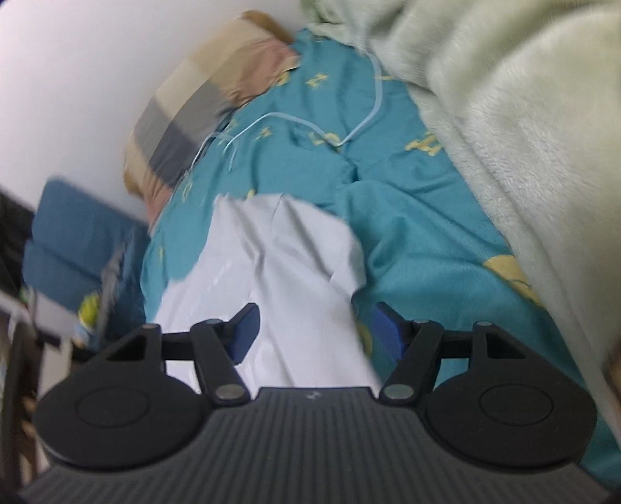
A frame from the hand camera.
**Question:** how far apart the green fleece blanket at (504, 116) and the surface at (126, 289)
I need it in inches. No need to be exact.
**Answer:** 45 inches

**Question:** Give an estimate of the distance between the surface at (87, 314) and the surface at (189, 57). I need it in inches. No need to be exact.
**Answer:** 44 inches

**Question:** How far into the scene is the surface at (87, 314), counting from the camera? I need it in inches. No need to be exact.
**Answer:** 37 inches

**Question:** For this photo, is the surface at (189, 57) or the green fleece blanket at (504, 116) closer to the camera?
**Answer:** The green fleece blanket at (504, 116)

**Question:** I'd like the distance from the camera to the surface at (193, 164). I need it in inches. No need to be exact.
**Answer:** 31 inches

**Question:** farther from camera: the surface at (291, 463) or the surface at (502, 128)?
**Answer:** The surface at (502, 128)

